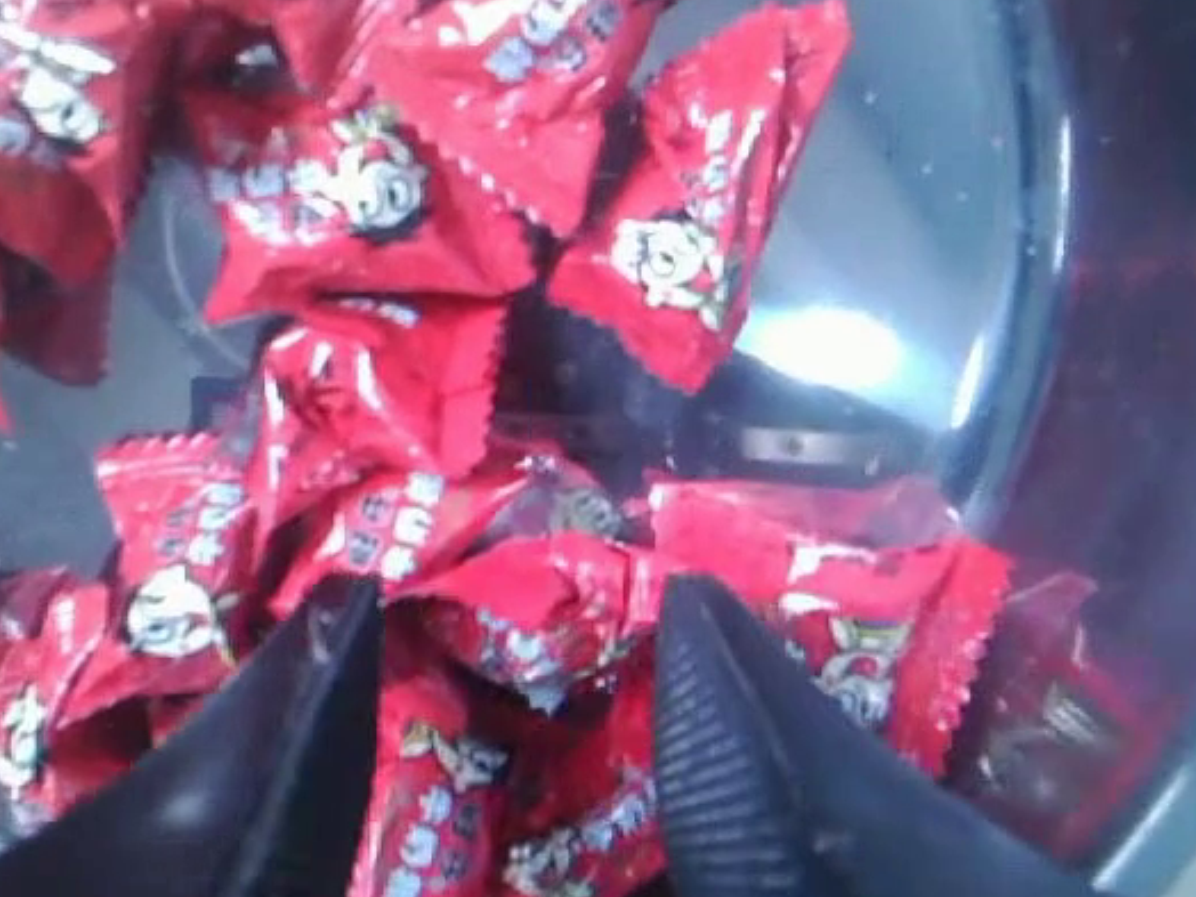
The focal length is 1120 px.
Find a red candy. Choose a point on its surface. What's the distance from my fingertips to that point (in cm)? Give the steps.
Where the fingertips would meet: pixel (523, 652), depth ≈ 12.0 cm
Red candy: pixel (532, 631), depth ≈ 12.9 cm
Forward = object depth - fingertip depth = 12.9 - 12.0 = 0.9 cm
Right of the fingertips ≈ 0.1 cm
Down from the fingertips ≈ 0.0 cm
Distance = √(forward² + right² + down²) = √(0.9² + 0.1² + 0.0²) = 0.9 cm
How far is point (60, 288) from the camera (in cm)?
14.5
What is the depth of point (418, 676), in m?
0.141
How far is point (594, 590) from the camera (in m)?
0.131
